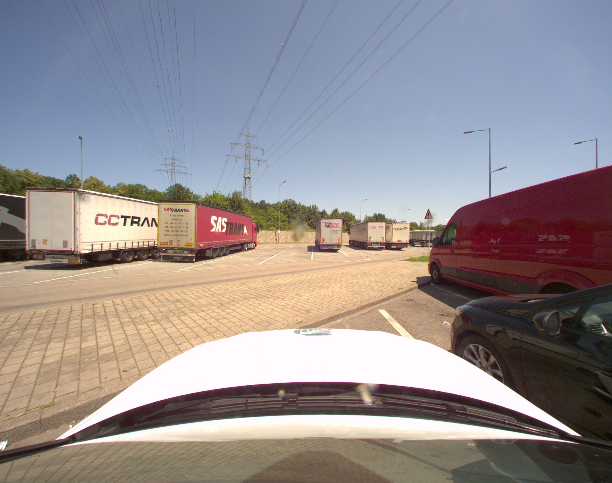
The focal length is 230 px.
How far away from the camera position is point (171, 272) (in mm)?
11633

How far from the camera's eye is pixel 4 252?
14.5 meters

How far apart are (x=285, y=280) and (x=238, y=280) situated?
1986mm

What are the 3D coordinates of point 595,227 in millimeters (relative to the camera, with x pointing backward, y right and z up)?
(-3176, 4049, 196)

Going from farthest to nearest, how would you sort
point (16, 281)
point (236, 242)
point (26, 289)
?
point (236, 242) > point (16, 281) > point (26, 289)

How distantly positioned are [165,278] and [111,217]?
7.28 meters

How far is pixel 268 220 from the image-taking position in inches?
2060

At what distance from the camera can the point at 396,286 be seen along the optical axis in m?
7.15

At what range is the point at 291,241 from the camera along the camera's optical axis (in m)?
51.4

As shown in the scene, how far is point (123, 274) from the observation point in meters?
11.0

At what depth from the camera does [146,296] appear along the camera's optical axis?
576 cm

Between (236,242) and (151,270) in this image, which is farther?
(236,242)

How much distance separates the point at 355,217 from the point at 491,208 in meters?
70.1

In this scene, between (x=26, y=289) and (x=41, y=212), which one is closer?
(x=26, y=289)

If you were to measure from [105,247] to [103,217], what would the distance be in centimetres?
162

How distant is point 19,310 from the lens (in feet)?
17.1

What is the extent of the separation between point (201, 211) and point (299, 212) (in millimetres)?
42481

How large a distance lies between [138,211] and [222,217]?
5.60m

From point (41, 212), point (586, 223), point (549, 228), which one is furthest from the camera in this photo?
point (41, 212)

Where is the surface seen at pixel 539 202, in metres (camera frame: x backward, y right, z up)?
(-4.06, 4.16, 0.68)

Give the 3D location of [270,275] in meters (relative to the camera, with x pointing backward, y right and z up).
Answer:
(-9.85, -1.48, -1.43)

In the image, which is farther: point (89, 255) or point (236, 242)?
point (236, 242)

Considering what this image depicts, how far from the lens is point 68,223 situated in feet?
38.2
